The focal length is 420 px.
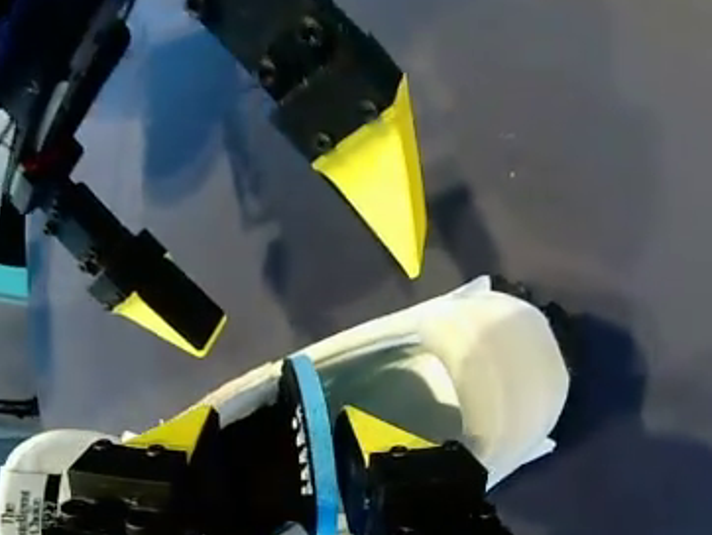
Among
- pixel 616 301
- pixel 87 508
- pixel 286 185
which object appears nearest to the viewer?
pixel 87 508

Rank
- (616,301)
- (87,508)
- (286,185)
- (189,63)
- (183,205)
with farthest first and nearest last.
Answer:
(189,63), (183,205), (286,185), (616,301), (87,508)

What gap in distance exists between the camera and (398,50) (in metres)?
0.245

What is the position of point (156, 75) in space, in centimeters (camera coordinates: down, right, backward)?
(-20.6, -20.4, -36.8)

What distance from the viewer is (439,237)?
0.715 feet

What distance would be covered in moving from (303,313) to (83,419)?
28.2 centimetres

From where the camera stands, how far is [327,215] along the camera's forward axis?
9.81 inches

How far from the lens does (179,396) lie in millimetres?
278

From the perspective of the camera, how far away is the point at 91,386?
33.1cm

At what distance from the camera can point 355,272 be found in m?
0.235

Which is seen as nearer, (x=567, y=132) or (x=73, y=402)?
(x=567, y=132)

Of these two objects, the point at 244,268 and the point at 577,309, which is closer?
the point at 577,309

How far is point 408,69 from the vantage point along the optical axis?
0.788 feet

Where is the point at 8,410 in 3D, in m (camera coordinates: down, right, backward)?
(0.448, -1.008, -0.859)

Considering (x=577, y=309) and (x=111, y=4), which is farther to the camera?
(x=577, y=309)

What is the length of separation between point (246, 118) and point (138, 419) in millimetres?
261

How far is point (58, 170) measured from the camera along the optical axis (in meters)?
0.115

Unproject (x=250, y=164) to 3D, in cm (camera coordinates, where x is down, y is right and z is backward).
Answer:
(-7.4, -7.4, -28.3)

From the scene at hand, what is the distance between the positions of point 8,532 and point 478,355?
0.525 ft

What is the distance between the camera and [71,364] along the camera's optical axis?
353 millimetres

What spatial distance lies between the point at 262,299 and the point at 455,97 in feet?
0.566

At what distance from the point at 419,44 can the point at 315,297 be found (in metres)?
0.175

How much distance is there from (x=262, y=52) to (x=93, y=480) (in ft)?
0.302
